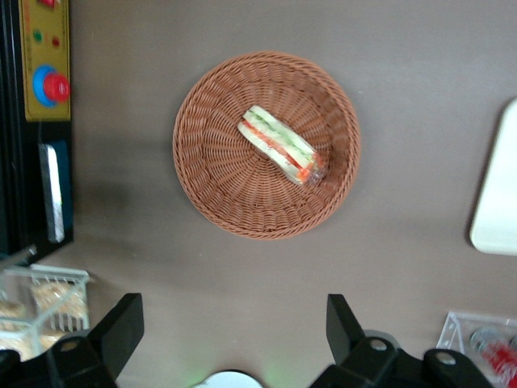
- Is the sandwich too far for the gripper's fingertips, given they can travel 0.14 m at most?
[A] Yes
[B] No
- A
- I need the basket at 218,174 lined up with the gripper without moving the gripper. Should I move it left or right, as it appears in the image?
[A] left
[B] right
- B
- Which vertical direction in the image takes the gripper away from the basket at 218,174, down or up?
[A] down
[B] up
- A
